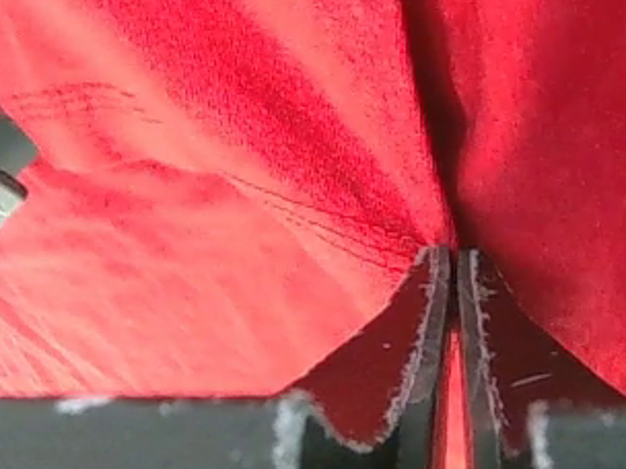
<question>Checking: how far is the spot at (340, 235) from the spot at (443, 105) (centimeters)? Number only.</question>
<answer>3.9</answer>
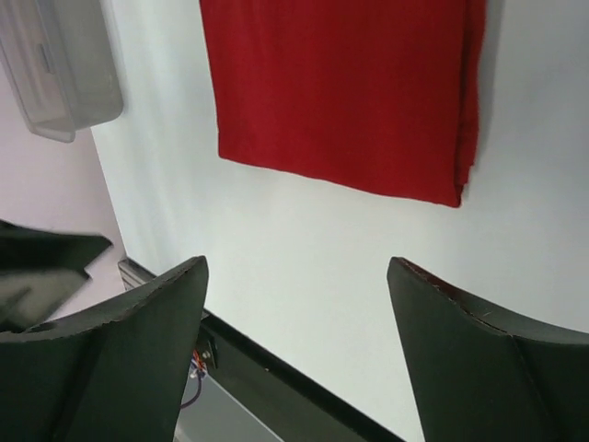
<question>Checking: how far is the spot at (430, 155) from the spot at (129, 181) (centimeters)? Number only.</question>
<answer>60.5</answer>
